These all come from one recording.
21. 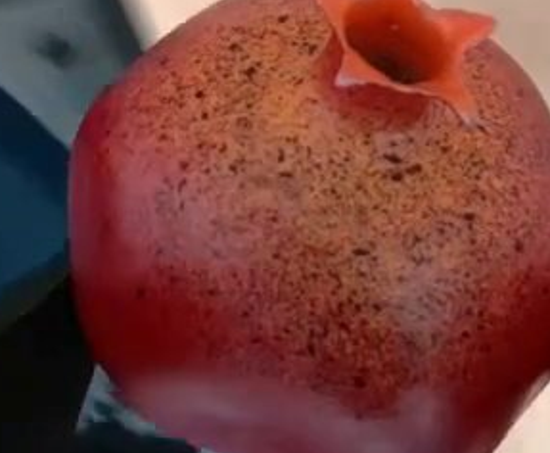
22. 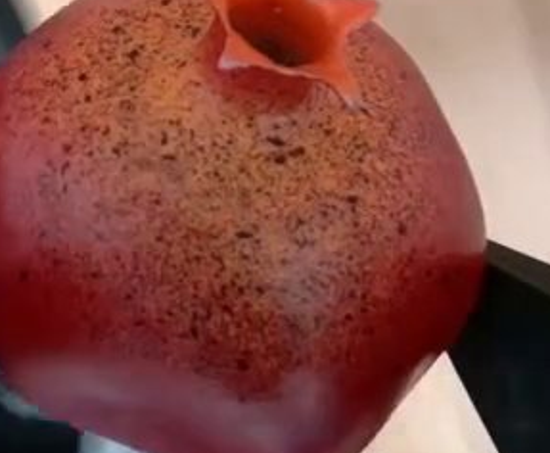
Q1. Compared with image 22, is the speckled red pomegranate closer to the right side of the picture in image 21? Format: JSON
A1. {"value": "yes"}

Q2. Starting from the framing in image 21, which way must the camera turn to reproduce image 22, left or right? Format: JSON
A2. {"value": "right"}

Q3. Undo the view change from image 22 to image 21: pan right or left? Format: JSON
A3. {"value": "right"}

